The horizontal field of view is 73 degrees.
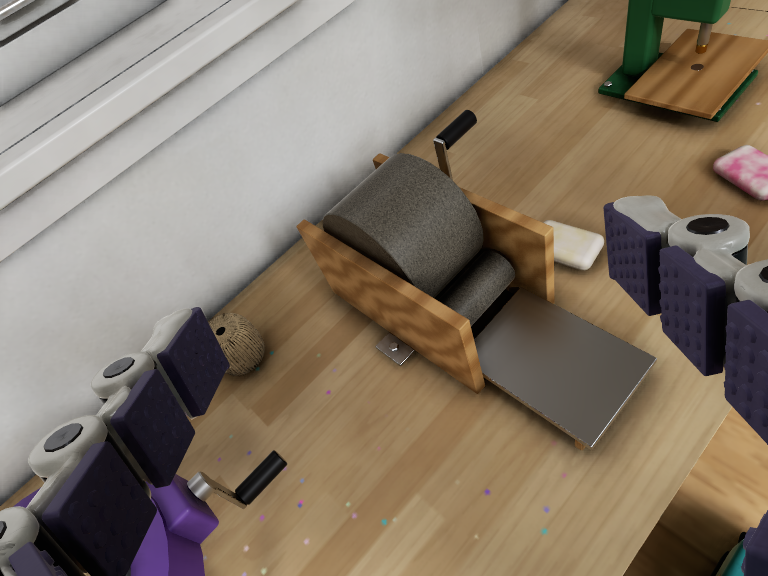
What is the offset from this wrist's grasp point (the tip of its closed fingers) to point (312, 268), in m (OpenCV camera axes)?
(-0.121, -0.032, 0.684)

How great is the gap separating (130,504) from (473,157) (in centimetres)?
85.6

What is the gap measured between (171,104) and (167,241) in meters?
0.19

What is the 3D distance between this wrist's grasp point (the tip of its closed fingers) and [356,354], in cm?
57.0

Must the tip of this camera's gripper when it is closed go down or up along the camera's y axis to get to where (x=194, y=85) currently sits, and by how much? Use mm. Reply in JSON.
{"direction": "up", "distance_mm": 252}

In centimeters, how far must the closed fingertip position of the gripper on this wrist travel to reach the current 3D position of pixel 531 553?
47.2

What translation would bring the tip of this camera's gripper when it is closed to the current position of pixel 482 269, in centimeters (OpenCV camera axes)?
(11.6, -2.3, 48.3)

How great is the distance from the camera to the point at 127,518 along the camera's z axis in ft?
0.34

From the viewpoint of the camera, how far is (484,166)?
87.0 centimetres

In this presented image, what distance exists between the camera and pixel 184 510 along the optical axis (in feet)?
1.46

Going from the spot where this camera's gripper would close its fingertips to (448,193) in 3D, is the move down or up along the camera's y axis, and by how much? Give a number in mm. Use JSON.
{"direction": "up", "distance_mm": 110}

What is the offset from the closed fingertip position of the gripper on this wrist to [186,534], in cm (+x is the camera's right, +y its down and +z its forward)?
(-17.9, 21.7, 30.5)

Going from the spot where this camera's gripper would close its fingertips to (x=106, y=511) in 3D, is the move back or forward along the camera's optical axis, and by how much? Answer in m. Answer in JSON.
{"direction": "back", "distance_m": 0.051}

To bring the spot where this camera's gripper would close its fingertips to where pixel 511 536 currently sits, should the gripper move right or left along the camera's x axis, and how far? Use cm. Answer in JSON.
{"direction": "right", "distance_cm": 12.6}

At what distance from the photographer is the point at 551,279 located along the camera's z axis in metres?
0.62

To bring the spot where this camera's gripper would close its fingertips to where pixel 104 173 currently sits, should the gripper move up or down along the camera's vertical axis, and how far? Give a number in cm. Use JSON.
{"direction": "up", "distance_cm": 13.7}

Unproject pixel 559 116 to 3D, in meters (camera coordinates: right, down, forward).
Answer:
(0.306, -0.299, 0.896)

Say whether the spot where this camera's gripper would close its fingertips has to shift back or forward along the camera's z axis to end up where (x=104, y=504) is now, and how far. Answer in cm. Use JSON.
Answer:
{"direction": "back", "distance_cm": 5.0}

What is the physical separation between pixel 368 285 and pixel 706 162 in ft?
1.75

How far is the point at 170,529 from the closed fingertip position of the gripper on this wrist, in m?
0.40
